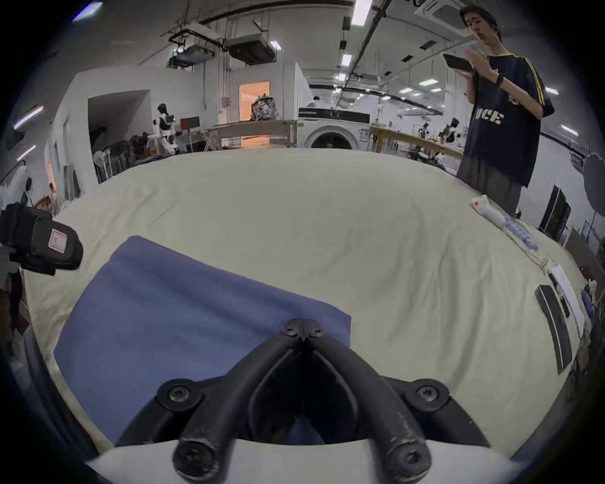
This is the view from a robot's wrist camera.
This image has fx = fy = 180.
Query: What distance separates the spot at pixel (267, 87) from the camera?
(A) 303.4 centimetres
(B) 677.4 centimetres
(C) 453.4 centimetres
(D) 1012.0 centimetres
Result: C
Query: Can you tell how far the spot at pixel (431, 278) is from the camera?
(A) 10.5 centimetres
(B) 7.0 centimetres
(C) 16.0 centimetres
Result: C
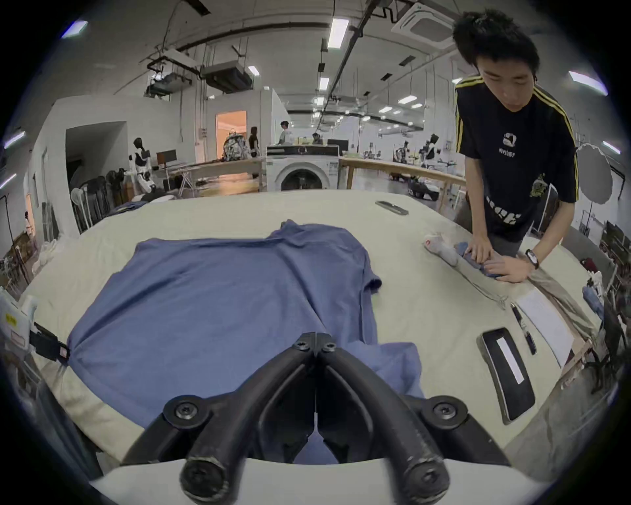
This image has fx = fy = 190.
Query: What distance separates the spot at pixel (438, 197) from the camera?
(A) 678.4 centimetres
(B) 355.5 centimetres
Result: B
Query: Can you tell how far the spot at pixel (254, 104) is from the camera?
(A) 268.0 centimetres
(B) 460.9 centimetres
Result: B
